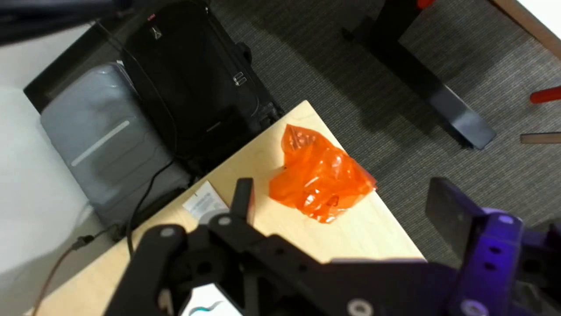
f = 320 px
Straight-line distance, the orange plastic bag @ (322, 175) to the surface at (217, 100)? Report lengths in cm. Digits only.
65.6
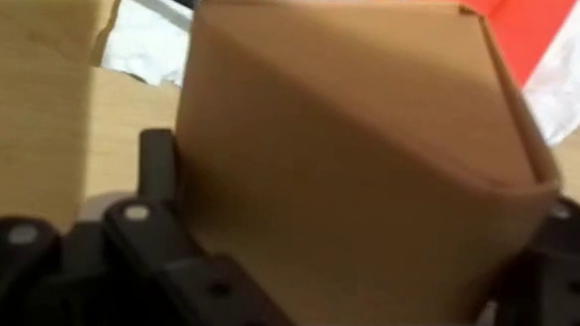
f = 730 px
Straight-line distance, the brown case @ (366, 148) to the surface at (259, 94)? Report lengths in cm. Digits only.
2.5
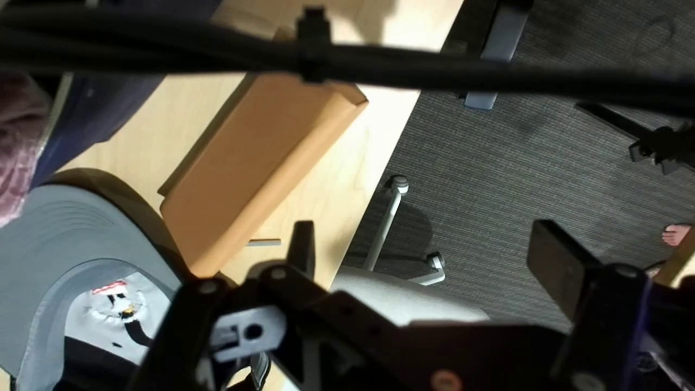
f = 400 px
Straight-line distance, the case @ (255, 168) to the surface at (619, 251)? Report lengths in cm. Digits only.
162.1
